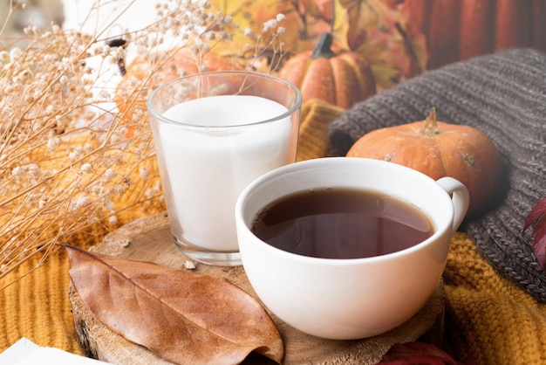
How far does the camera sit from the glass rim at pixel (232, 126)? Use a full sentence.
The distance from the camera to the glass rim at pixel (232, 126) comes out to 0.497 m.
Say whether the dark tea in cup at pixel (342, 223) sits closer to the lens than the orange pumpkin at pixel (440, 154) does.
Yes.
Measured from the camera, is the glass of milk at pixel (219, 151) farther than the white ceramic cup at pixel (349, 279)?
Yes.
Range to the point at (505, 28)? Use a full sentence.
The distance from the camera to the point at (505, 28) is 0.755 m.
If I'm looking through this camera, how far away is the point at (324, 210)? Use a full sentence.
The distance from the camera to the point at (324, 210) comes out to 0.493 m.
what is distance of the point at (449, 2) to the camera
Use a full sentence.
Seen from the camera, the point at (449, 2) lies at a depth of 0.768 m.
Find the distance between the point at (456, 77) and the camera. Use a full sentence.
The scene depth at the point at (456, 77) is 0.677 m.
